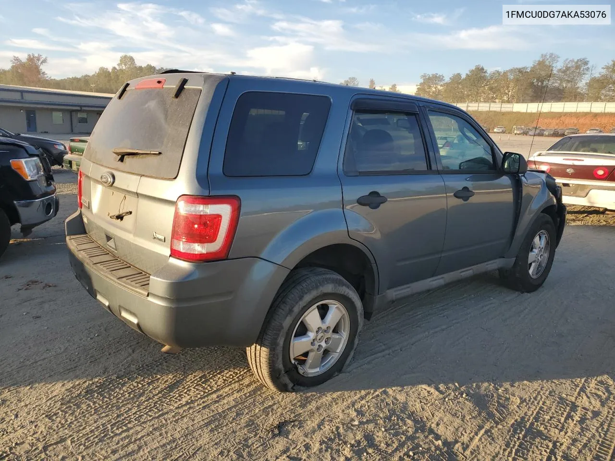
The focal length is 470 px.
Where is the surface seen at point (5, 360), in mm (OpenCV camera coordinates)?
(-2090, 901, 3252)

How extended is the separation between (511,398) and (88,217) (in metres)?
3.17

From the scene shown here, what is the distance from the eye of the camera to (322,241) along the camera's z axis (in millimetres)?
2895

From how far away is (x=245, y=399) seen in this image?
2.95 meters

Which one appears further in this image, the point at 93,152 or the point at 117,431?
the point at 93,152

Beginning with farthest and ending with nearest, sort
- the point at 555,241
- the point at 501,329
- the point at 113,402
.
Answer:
the point at 555,241, the point at 501,329, the point at 113,402

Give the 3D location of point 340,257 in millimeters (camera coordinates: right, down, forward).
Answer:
(236, 192, 3330)

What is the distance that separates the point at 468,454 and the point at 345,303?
112cm

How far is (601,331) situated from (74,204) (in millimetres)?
8448

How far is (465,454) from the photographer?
8.37ft

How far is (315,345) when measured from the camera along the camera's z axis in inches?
119

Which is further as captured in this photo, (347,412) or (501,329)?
(501,329)

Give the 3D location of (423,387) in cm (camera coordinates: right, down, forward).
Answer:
(78, 105, 315)

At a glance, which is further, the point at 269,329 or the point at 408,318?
the point at 408,318

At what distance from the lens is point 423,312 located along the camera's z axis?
4.38 m

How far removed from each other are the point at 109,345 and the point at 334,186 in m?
2.07

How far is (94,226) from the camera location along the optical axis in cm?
330

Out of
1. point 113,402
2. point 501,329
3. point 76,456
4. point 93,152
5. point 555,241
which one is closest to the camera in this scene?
point 76,456

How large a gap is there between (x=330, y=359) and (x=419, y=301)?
1.76m

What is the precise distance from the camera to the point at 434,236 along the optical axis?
370 cm

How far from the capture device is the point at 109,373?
3.15 m

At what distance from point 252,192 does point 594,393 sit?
2.67 meters

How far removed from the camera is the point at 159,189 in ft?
8.45
